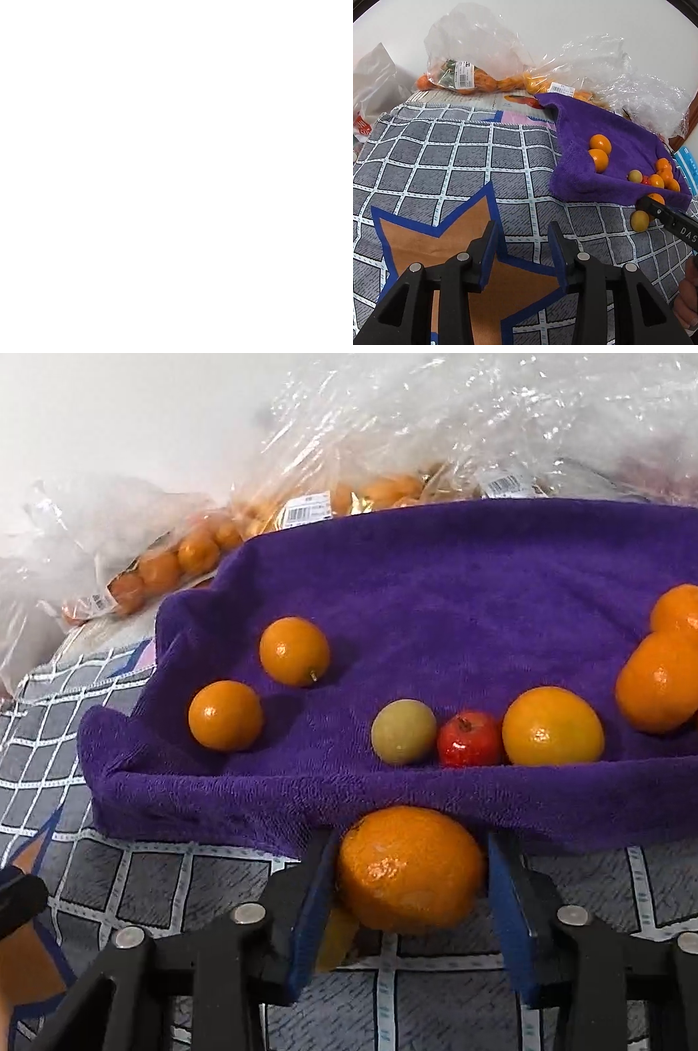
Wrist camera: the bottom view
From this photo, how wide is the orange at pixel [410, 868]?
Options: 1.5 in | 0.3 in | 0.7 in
1.5 in
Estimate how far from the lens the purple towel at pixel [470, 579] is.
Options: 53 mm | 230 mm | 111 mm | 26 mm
230 mm
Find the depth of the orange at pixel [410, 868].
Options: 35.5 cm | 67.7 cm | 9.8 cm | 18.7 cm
9.8 cm
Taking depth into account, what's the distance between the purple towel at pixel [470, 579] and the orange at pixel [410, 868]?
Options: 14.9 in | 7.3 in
7.3 in
